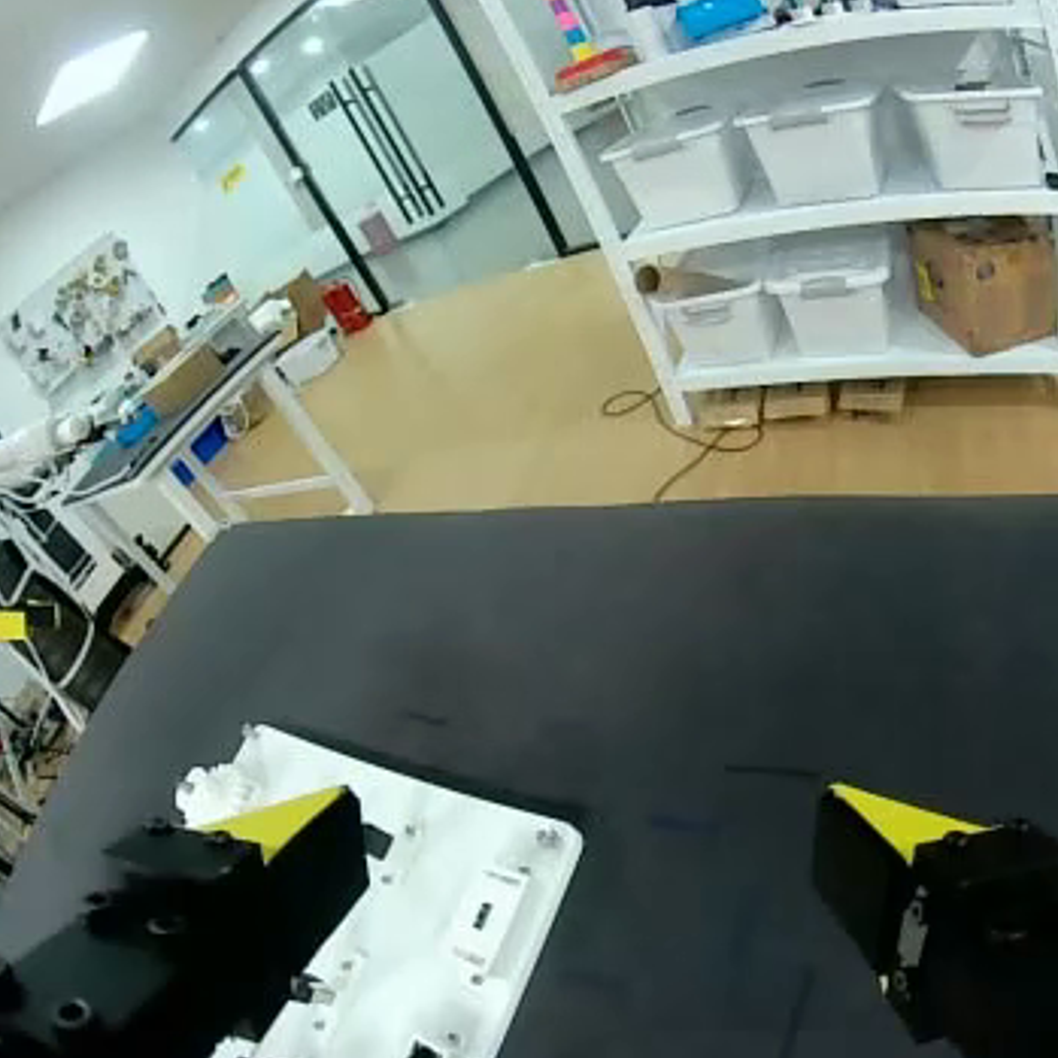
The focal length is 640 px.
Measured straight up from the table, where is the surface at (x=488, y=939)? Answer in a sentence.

Its height is 2.6 cm.

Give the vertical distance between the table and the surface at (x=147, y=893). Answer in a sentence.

It's 22.5 cm up.

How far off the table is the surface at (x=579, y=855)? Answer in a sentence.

It's 0.0 cm up.

